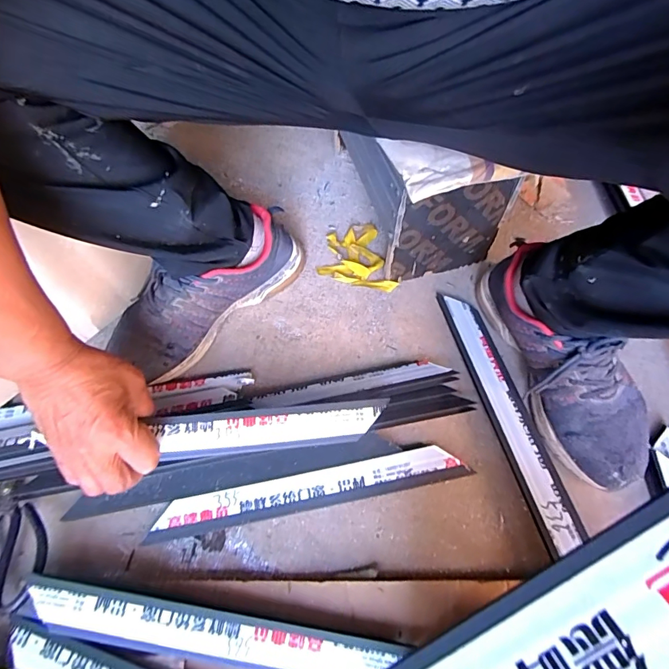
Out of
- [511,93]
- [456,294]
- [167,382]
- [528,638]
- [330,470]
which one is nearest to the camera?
[528,638]

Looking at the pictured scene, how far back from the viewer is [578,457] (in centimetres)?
46.6

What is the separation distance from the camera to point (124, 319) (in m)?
0.540

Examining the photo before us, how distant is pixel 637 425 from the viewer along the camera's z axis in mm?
468

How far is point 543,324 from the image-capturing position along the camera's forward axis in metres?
0.458

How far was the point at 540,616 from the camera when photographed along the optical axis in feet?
0.369

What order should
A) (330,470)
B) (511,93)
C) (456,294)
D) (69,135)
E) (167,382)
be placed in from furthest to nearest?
(456,294) → (167,382) → (330,470) → (69,135) → (511,93)

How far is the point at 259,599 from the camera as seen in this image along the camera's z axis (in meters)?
0.418

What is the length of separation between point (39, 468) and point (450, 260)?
0.533 meters

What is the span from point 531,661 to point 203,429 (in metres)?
0.371

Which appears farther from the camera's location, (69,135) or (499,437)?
(499,437)

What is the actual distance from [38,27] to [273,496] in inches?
16.47

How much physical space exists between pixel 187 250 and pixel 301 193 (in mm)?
282

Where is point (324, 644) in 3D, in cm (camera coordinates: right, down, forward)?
(-0.8, 27.0, 39.2)

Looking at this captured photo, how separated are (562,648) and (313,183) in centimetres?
66.6

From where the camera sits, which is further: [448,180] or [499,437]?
[499,437]

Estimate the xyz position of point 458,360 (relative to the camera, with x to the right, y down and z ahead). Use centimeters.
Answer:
(15.0, 3.2, 54.3)

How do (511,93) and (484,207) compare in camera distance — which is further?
(484,207)

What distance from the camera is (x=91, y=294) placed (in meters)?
0.572

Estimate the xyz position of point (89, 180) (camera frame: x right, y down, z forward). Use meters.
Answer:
(-0.202, -0.127, 0.369)

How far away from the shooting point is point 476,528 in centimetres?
45.9

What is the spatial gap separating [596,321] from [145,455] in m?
0.415

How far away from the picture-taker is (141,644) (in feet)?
1.328
